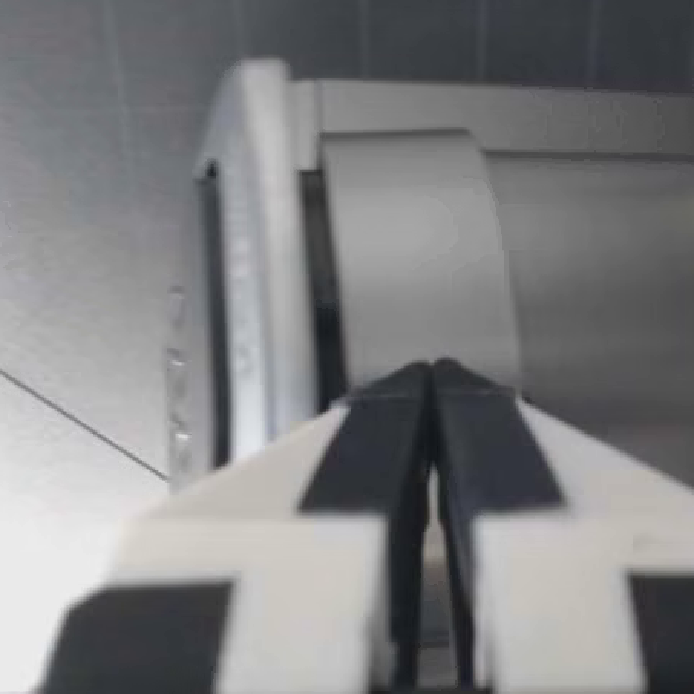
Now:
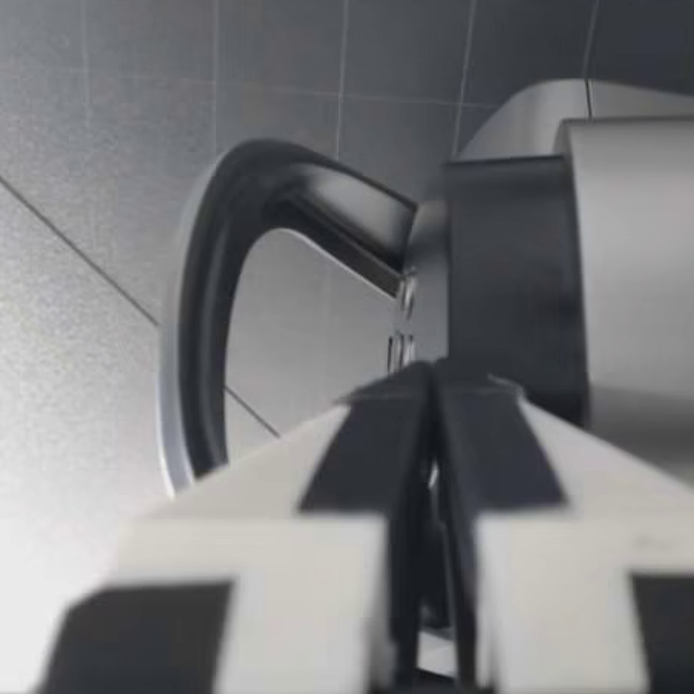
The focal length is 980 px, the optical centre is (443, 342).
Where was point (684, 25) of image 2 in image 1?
[453, 3]
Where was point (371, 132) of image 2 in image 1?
[159, 144]
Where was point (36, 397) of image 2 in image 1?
out of view
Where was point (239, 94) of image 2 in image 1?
[16, 122]
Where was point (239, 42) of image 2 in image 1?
[5, 70]
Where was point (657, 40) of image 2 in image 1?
[430, 21]
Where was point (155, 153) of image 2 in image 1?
out of view
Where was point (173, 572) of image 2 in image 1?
on the gripper
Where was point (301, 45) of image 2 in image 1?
[68, 66]
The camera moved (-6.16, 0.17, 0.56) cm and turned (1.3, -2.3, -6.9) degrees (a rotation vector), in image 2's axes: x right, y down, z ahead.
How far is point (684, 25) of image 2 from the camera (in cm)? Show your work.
Same point in image 1: (453, 3)
Lens distortion: small
Without the rotation = (453, 3) rotated by (-1.3, 2.3, 6.9) degrees = (531, 33)
Parallax in x = 531 − 684 = -153 px
Pixels from centre = 531 − 443 = 88 px
Depth = (focal length × move right − pixels from centre × move ahead) / parallax = (980 × (-6.16) − 88 × 0.56) / (-153) = (-6036.8 − 49.28) / (-153) = -6086.08 / (-153) = 39.8 cm
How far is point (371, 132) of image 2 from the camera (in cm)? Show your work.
Same point in image 1: (159, 144)
Lens distortion: small
Without the rotation = (159, 144) rotated by (-1.3, 2.3, 6.9) degrees = (226, 139)
Parallax in x = 226 − 371 = -145 px
Pixels from centre = 226 − 443 = -217 px
Depth = (focal length × move right − pixels from centre × move ahead) / parallax = (980 × (-6.16) − (-217) × 0.56) / (-145) = (-6036.8 − (-121.52)) / (-145) = -5915.28 / (-145) = 40.8 cm
